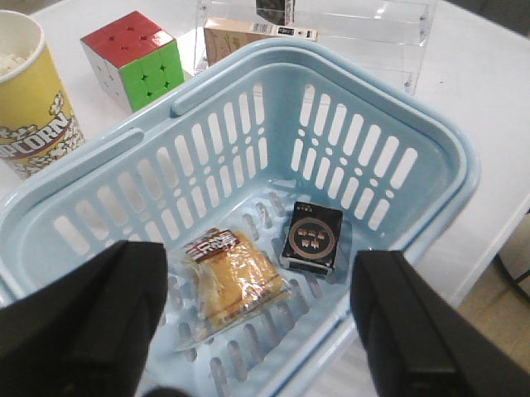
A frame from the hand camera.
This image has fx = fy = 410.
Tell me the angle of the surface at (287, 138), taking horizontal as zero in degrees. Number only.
86
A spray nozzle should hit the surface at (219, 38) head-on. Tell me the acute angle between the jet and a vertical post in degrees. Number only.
89
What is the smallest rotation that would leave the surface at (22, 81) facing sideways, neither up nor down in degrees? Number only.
7
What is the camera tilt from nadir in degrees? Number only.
32
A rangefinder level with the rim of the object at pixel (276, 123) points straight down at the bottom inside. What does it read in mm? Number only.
183
